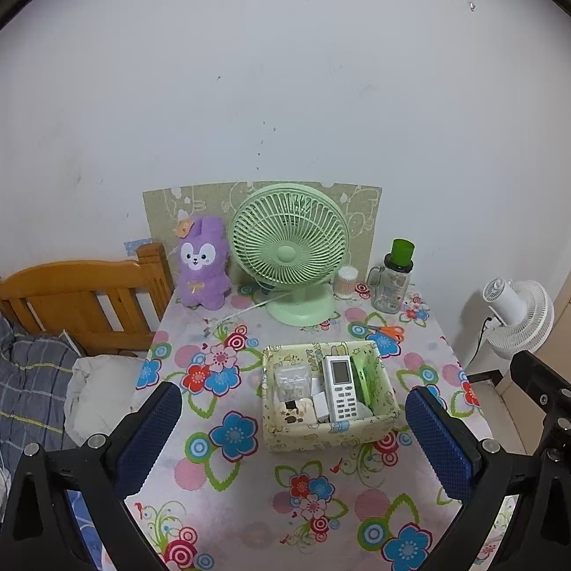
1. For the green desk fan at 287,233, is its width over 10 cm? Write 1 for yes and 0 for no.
1
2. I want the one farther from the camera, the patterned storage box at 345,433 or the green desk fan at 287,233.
The green desk fan
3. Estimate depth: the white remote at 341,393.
40.7 cm
